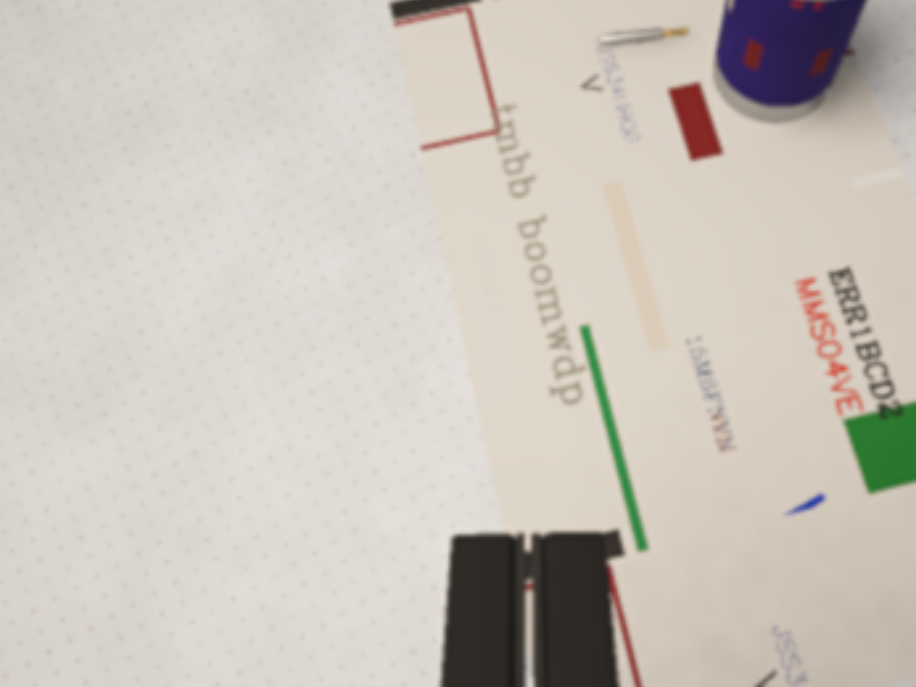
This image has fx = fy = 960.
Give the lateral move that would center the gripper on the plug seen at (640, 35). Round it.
6 cm right
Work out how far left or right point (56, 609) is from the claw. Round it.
20 cm left
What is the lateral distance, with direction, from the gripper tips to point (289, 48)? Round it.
12 cm left
